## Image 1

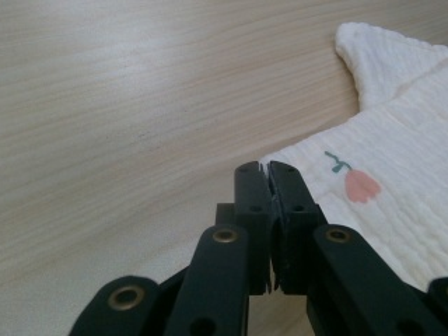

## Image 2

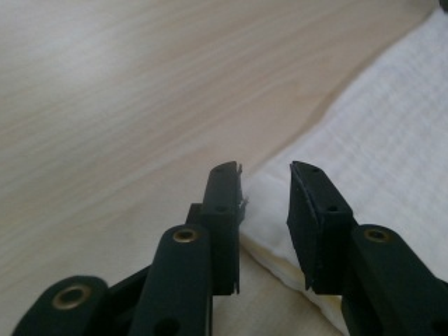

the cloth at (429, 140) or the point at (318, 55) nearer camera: cloth at (429, 140)
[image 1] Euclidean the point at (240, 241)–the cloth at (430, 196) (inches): 5
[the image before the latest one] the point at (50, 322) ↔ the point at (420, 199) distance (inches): 7
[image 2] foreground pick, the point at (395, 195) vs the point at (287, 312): point at (287, 312)
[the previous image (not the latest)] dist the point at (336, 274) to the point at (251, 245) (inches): 1
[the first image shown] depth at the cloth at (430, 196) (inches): 6
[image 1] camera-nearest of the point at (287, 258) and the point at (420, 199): point at (287, 258)
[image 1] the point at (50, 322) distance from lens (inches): 4
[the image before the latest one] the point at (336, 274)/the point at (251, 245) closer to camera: point at (336, 274)
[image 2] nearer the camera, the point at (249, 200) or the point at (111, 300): point at (111, 300)
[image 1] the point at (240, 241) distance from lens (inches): 3
